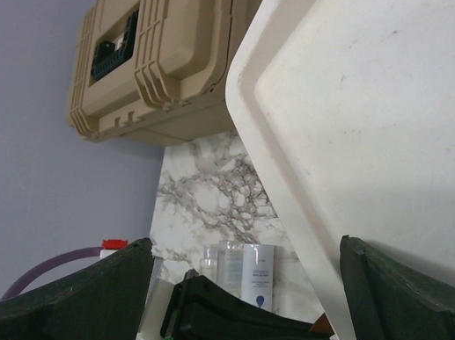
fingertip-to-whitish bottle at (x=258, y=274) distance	338 millimeters
